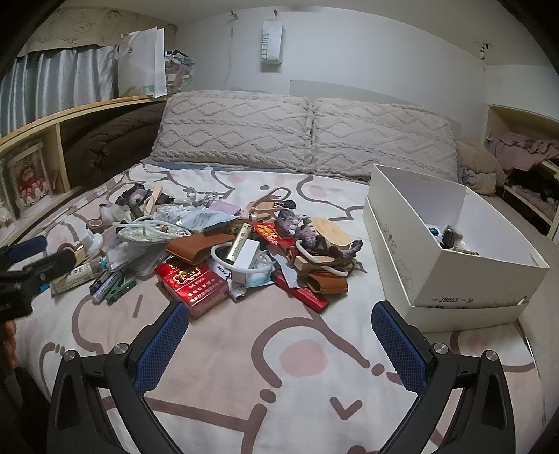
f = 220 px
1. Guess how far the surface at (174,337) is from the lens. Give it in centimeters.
8.6
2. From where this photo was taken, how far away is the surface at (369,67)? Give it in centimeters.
87.6
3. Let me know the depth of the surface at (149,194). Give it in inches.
18.1
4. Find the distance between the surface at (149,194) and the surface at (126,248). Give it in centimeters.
24.7
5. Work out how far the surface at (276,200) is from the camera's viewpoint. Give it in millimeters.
473
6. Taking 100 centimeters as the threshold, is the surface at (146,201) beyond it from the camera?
No.
